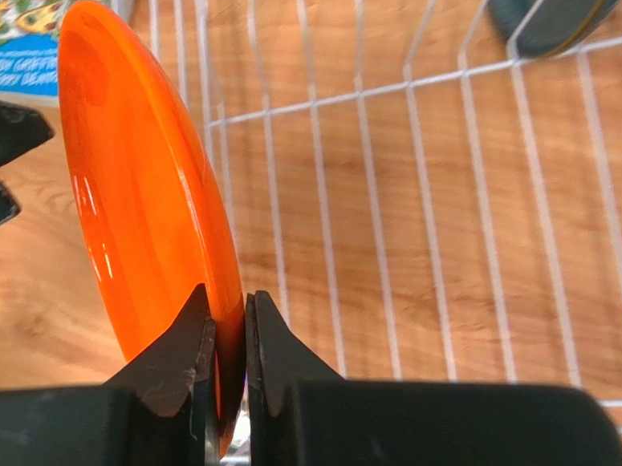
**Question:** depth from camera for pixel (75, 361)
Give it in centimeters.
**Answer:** about 36.7 centimeters

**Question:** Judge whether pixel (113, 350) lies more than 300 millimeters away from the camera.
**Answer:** yes

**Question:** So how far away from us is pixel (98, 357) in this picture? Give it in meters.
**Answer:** about 0.364 meters

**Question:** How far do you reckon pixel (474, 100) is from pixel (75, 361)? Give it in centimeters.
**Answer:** about 33.2 centimeters

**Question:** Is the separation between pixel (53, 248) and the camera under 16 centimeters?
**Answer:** no

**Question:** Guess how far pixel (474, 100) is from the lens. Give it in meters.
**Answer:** about 0.342 meters

